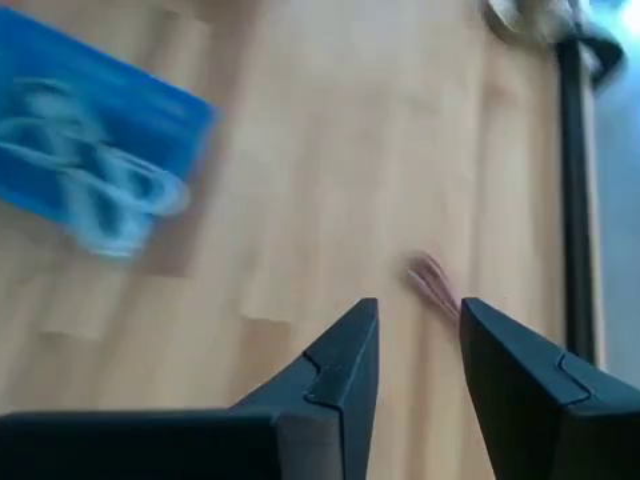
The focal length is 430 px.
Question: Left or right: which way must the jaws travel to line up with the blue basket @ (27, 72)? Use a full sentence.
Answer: To bring the tool in line with the blue basket @ (27, 72), nudge it left.

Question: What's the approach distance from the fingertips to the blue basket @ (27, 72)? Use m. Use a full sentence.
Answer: The axial distance from the jaws to the blue basket @ (27, 72) is 0.234 metres.

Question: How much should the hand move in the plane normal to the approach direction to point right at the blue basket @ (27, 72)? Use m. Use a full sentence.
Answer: In the end effector's frame, pointing the fingers straight at the blue basket @ (27, 72) calls for a shift of 0.268 metres left and 0.062 metres up.

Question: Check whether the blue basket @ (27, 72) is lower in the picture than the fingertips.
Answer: No.

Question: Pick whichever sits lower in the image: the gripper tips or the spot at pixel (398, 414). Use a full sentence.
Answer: In the image, the spot at pixel (398, 414) appears lower than the gripper tips.

